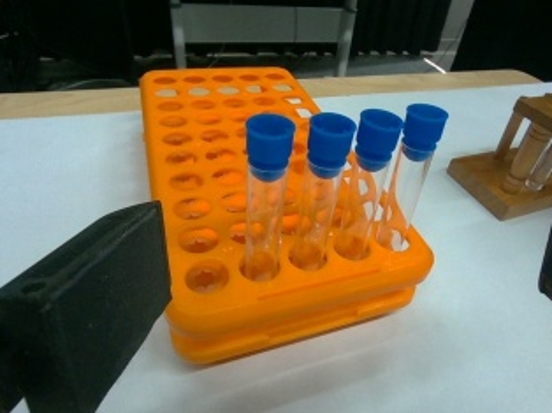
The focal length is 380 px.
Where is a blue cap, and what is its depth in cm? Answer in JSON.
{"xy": [269, 127], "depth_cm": 12.8}
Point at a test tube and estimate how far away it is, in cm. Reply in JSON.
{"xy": [333, 127], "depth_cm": 13.3}
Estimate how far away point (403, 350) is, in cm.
19.7
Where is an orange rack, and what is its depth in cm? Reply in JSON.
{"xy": [236, 315], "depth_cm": 15.0}
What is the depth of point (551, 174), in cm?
32.7
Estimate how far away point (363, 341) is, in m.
0.198
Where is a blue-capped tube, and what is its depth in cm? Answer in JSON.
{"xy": [378, 130], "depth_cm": 13.5}
